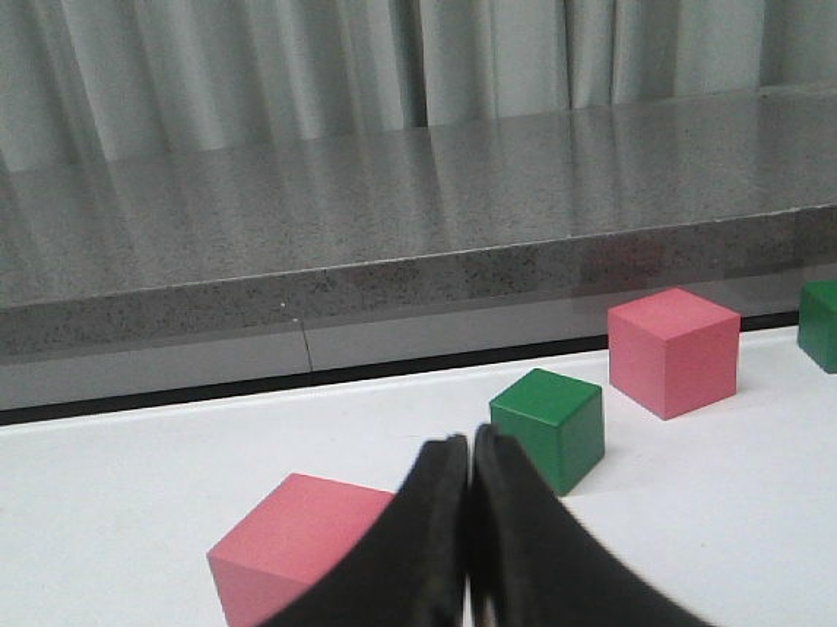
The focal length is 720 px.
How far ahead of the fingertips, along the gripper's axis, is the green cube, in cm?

about 25.0 cm

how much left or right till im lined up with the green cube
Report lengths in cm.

4.9 cm to the right

